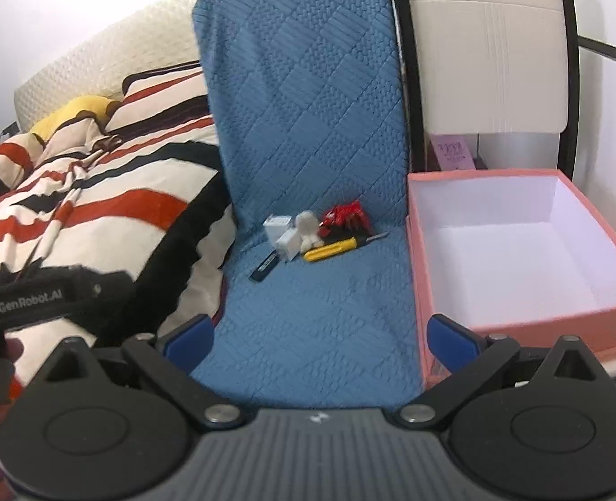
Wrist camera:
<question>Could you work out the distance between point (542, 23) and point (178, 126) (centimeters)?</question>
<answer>Roughly 102.5 cm.</answer>
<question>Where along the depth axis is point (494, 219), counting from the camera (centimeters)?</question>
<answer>56.7 cm.</answer>
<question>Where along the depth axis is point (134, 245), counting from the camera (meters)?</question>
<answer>Maybe 0.461 m.</answer>
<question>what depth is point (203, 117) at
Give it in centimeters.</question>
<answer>Depth: 92.8 cm.</answer>
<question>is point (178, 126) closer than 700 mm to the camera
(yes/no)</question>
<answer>no</answer>
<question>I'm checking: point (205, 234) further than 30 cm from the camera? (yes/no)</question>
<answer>yes</answer>
